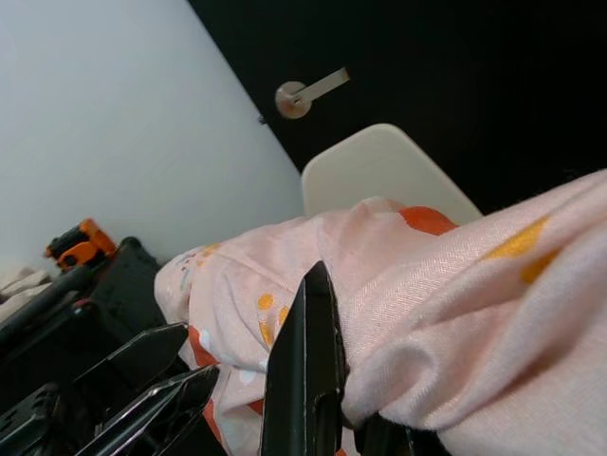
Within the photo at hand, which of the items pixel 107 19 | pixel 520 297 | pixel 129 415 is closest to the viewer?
pixel 520 297

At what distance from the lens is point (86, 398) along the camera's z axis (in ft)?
0.634

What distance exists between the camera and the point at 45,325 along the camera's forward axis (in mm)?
590

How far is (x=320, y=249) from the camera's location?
0.411ft

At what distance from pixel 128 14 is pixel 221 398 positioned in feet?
2.825

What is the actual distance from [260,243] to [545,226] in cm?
11.1

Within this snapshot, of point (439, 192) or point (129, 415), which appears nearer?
point (129, 415)

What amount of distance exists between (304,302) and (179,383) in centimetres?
10.4

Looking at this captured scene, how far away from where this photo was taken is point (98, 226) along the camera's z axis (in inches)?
33.69

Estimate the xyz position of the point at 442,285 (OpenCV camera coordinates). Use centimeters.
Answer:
(2.4, 1.1, 6.5)

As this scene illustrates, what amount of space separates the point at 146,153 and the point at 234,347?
0.807 meters

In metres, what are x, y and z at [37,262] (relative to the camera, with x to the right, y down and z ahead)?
(-0.639, 0.101, 0.925)

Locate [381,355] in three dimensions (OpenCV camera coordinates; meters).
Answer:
(0.013, 0.023, 0.064)

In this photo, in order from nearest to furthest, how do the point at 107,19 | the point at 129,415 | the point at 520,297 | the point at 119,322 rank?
the point at 520,297
the point at 129,415
the point at 119,322
the point at 107,19

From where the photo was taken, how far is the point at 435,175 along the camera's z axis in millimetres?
644

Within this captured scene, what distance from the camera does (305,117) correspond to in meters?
0.744

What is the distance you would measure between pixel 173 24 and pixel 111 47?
13.7 cm

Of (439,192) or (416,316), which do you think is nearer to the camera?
(416,316)

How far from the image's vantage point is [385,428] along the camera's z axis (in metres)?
0.063

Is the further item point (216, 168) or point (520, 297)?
point (216, 168)

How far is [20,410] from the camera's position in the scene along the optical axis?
16.0 cm

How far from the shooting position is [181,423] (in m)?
0.153
